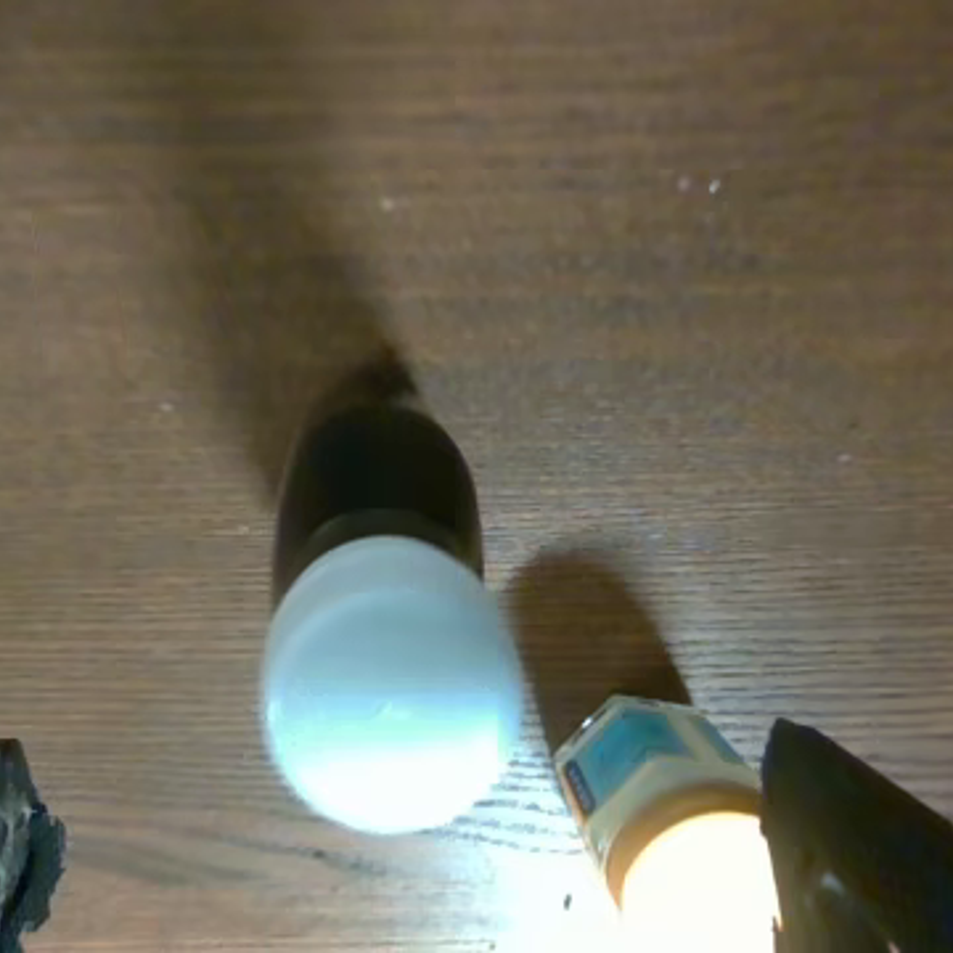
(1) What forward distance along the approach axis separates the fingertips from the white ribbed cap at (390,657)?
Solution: 6 mm
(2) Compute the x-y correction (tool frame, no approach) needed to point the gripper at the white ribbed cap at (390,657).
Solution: Right 3 mm and up 13 mm
